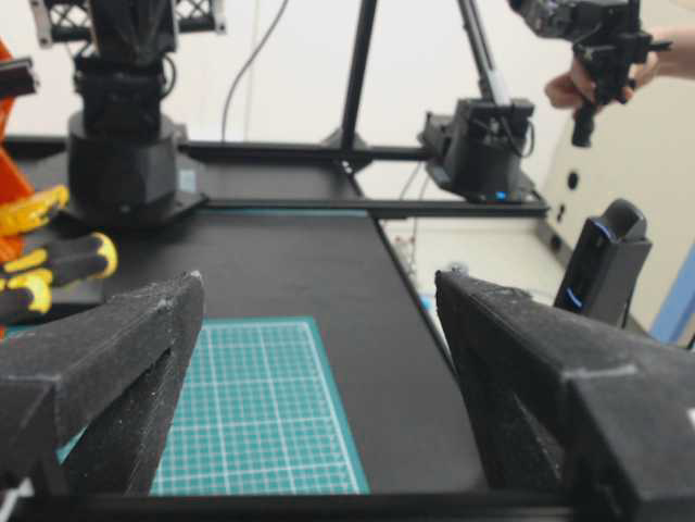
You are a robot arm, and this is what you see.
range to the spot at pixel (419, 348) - 0.693 m
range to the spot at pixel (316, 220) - 0.877 m
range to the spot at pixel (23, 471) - 0.087 m
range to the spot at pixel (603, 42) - 0.828 m
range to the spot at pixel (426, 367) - 0.672 m
